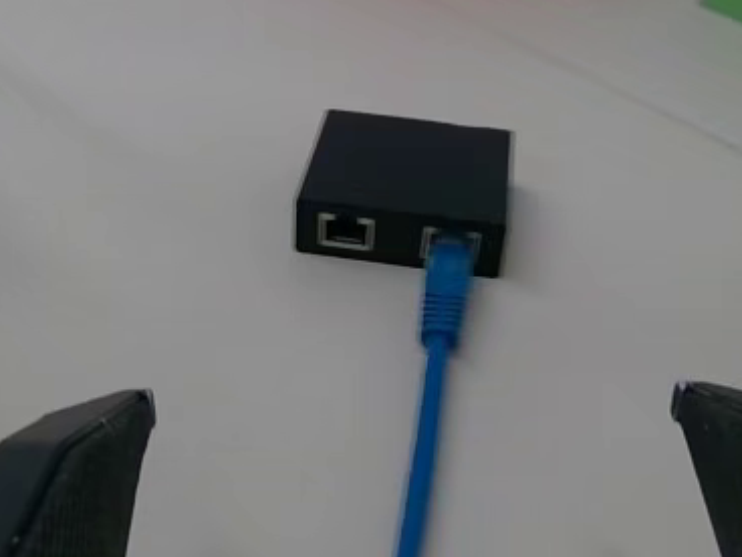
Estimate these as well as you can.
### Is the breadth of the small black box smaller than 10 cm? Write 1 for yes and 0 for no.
1

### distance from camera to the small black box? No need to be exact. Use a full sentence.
The camera depth at the small black box is 21 cm.

